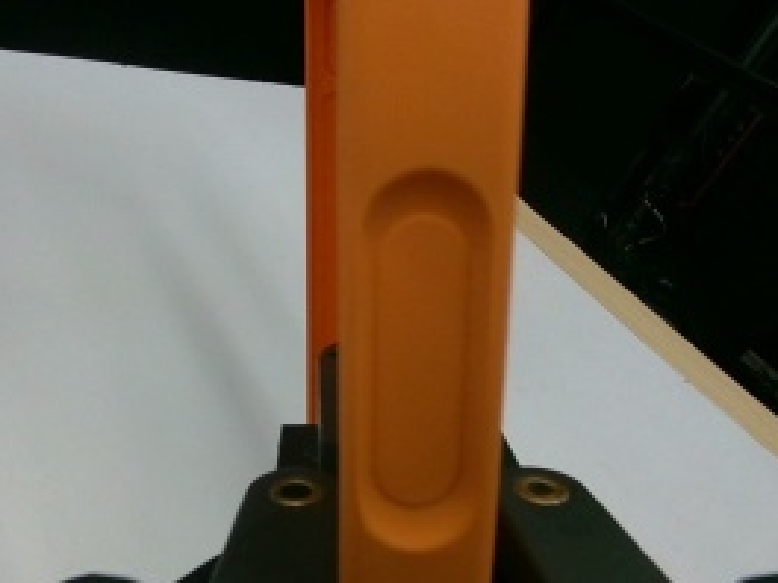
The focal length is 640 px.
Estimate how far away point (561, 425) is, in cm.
33.5
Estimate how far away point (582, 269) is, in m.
0.537
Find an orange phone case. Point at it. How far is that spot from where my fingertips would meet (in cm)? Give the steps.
Where the fingertips would meet: pixel (379, 389), depth ≈ 11.2 cm
Orange phone case: pixel (428, 101), depth ≈ 4.4 cm
Forward = object depth - fingertip depth = 4.4 - 11.2 = -6.8 cm
Right of the fingertips ≈ -0.2 cm
Down from the fingertips ≈ -2.4 cm
Distance = √(forward² + right² + down²) = √((-6.8)² + (-0.2)² + (-2.4)²) = 7.2 cm
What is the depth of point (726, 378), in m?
0.479
